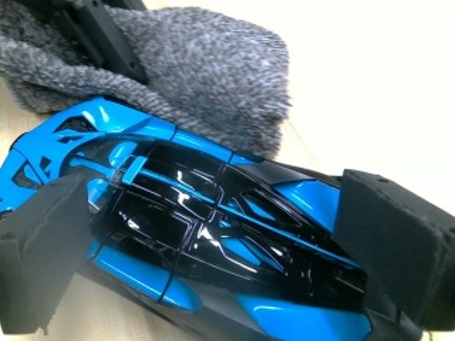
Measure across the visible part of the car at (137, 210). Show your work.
Actual span ≈ 11.6 cm
Edge pixels: (3, 164), (364, 289)
Apparent span = √((364 − 3)² + (289 − 164)²) = 382 px
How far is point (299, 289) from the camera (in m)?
0.078
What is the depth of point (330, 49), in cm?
19.4
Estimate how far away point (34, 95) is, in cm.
14.7
